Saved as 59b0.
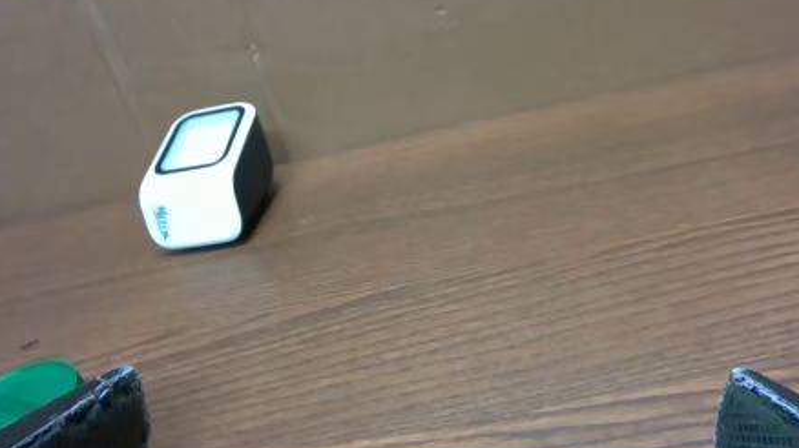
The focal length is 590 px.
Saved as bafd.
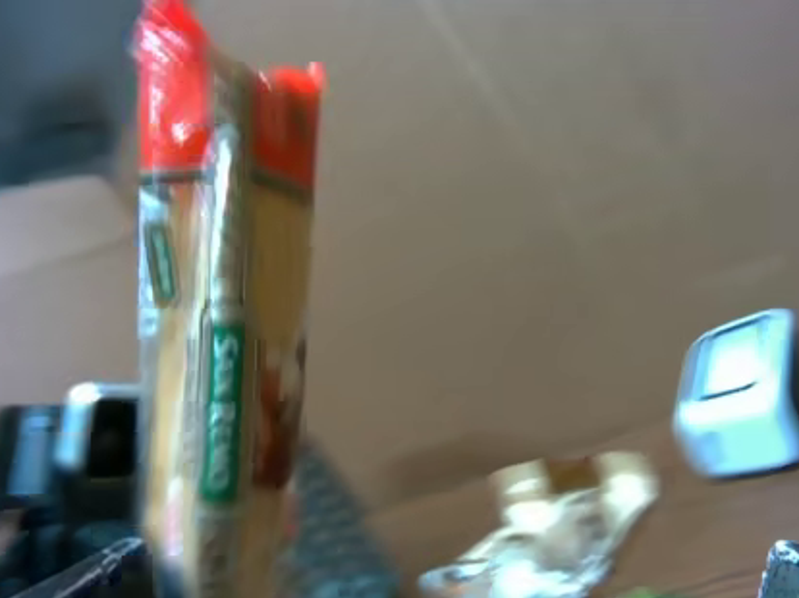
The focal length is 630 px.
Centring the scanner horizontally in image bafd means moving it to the left.
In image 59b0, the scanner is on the left.
